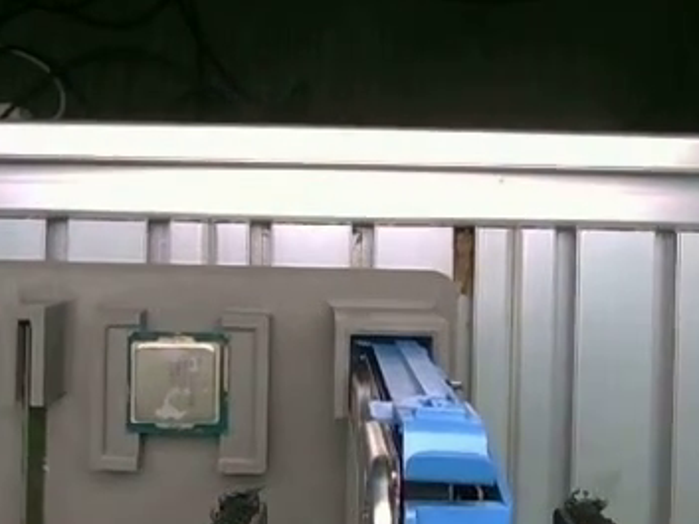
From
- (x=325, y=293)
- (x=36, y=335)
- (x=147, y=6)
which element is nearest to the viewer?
(x=36, y=335)

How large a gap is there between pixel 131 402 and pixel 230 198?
0.085m

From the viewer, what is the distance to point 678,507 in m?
0.317

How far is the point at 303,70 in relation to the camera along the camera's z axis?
3.663 ft

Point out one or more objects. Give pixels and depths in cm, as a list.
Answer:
- processor chip [179, 382]: 28.8 cm
- grey holder tray [0, 301]: 29.2 cm
- disk [434, 487]: 15.3 cm

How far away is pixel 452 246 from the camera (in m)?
0.308

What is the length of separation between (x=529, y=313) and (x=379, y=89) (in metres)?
0.856

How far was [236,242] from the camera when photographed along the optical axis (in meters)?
0.305

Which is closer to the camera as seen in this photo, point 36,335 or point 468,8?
point 36,335

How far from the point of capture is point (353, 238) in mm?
307

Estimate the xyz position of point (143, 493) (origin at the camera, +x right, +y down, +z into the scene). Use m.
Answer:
(-0.078, 0.088, 0.302)

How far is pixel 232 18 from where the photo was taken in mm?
1109

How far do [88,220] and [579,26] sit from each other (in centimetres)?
98.9

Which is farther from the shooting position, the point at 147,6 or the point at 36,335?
the point at 147,6

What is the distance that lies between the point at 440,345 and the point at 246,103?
887 millimetres

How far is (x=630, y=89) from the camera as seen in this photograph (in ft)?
3.731

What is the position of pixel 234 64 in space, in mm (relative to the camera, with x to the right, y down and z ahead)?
(-166, -286, 1113)

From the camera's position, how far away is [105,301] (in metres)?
0.295
